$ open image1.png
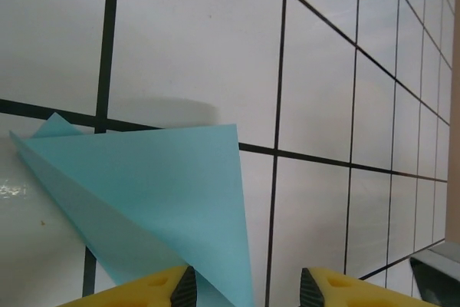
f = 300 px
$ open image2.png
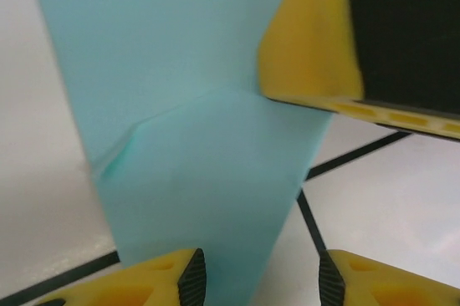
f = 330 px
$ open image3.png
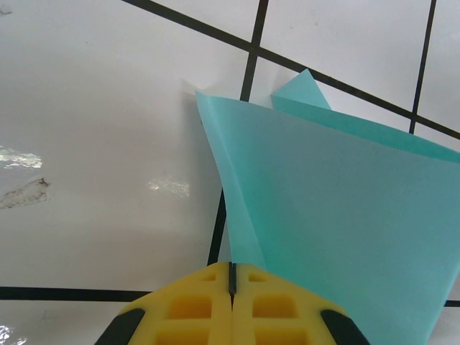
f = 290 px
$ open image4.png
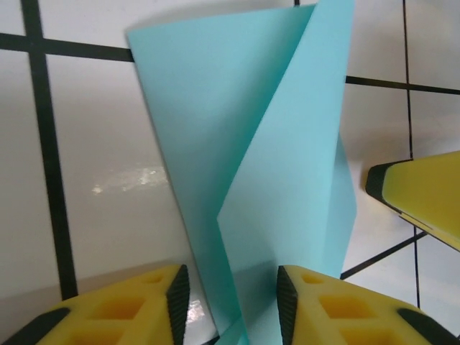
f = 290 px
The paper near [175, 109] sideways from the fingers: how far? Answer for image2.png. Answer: About 3.0 cm left, I think.
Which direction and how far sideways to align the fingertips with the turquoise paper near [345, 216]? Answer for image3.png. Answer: Roughly 5.2 cm right for the turquoise paper near [345, 216].
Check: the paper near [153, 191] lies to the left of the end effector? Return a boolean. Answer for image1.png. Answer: true
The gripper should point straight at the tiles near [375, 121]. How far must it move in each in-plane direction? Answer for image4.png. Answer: Move the gripper 8.2 cm right and 2.8 cm up.
